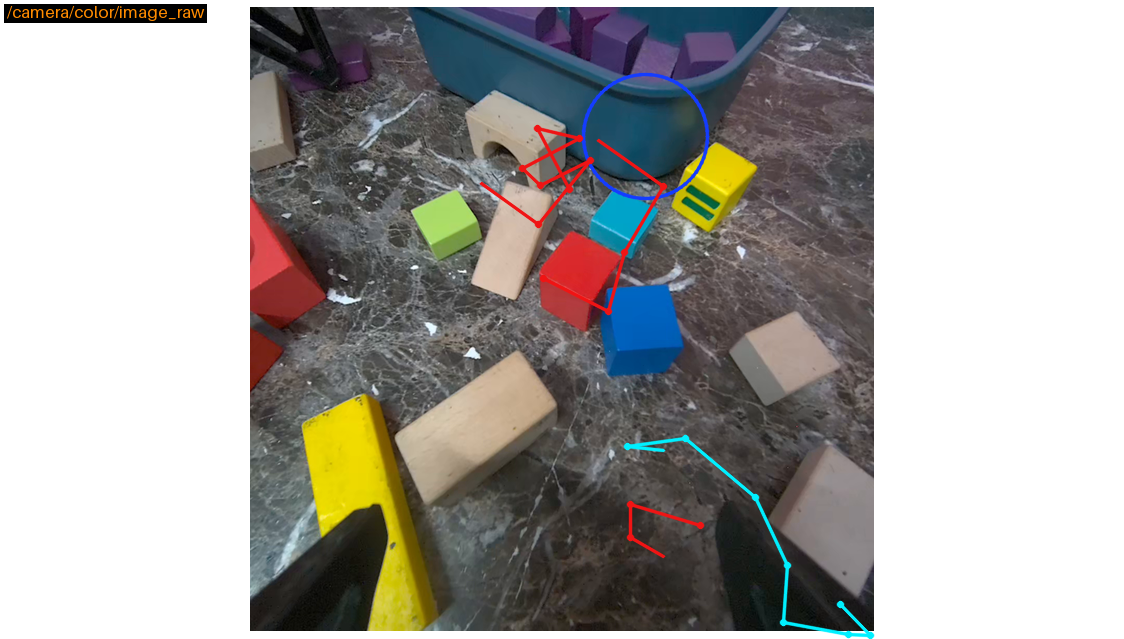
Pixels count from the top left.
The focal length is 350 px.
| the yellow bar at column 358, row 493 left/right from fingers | Left by 77 mm. |
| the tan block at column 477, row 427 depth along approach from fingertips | 44 mm. |
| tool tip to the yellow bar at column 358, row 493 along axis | 36 mm. |
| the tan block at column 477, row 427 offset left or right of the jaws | Left by 28 mm. |
